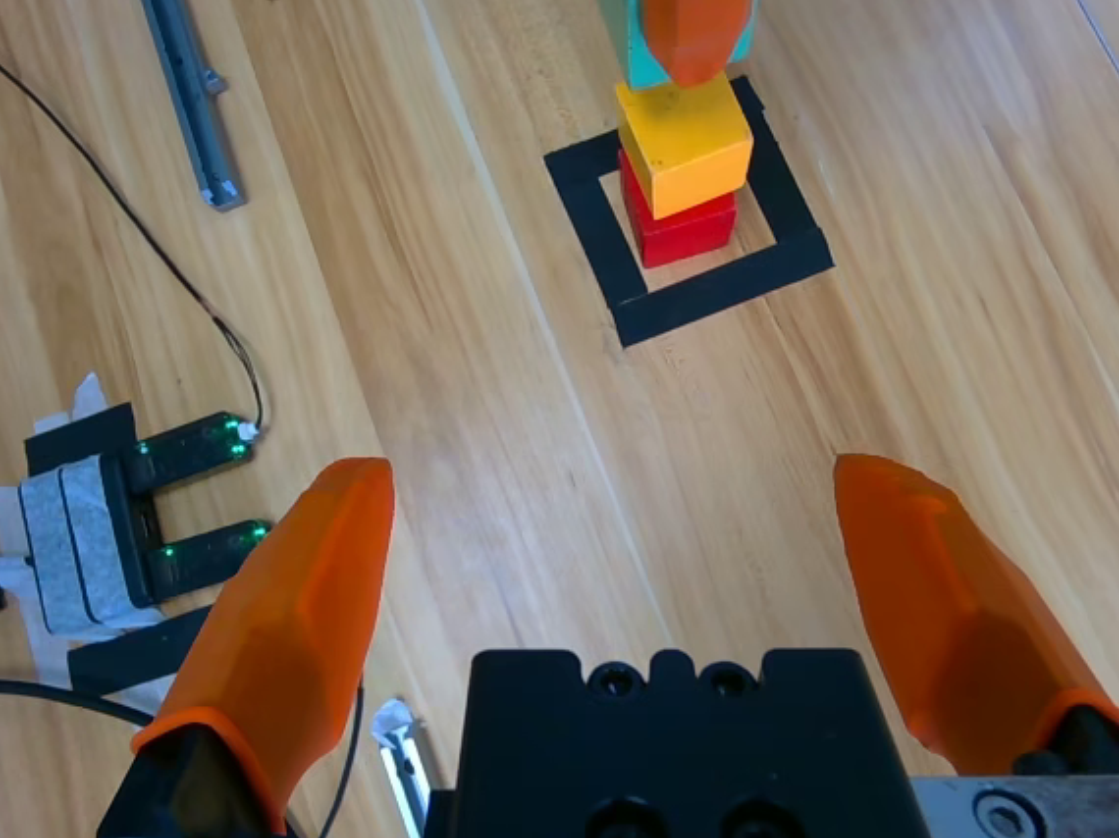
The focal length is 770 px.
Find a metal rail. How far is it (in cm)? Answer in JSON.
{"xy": [175, 69], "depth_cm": 37.2}
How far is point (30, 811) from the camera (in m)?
0.344
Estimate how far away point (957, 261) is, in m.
0.341
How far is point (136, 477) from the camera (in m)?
0.345
